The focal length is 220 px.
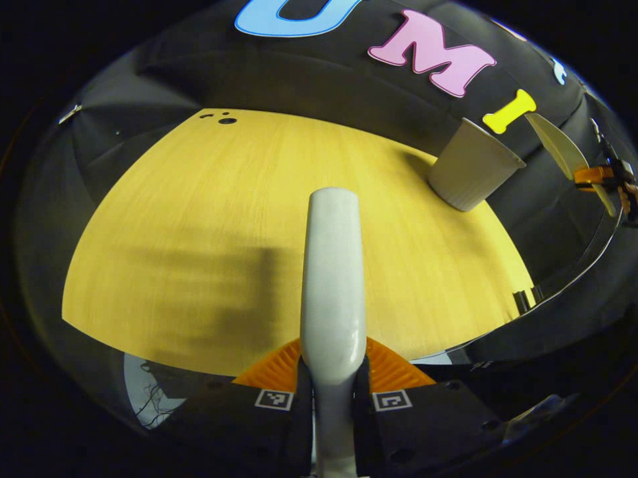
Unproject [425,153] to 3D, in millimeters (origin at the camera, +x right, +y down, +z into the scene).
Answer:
(415, -390, 699)

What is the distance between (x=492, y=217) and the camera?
559mm

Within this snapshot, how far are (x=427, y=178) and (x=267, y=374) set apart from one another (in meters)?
0.614

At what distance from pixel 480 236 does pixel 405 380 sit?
1.760 feet

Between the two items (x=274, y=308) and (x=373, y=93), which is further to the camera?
(x=373, y=93)

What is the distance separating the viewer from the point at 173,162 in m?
0.314

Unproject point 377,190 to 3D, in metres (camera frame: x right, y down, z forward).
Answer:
(0.120, -0.115, 0.416)

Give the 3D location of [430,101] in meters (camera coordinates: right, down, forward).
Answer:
(0.340, -0.497, 0.466)

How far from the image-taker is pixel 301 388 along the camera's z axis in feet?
0.254

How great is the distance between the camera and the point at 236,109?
0.538m

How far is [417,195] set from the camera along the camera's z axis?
45.5 centimetres

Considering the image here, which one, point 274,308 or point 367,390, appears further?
point 274,308

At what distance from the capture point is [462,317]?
27.2 centimetres

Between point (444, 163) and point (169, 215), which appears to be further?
point (444, 163)

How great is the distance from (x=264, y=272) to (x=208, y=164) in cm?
26.1

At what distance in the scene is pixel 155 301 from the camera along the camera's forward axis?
176mm

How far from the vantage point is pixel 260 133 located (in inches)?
17.69

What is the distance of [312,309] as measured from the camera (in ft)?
0.367

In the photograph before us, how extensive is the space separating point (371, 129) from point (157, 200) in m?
0.655

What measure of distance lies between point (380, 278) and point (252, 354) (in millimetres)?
199

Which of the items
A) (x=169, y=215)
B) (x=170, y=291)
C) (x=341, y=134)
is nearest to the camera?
(x=170, y=291)

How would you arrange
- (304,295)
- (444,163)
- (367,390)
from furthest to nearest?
1. (444,163)
2. (304,295)
3. (367,390)

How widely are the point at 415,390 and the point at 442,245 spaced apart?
0.373 m
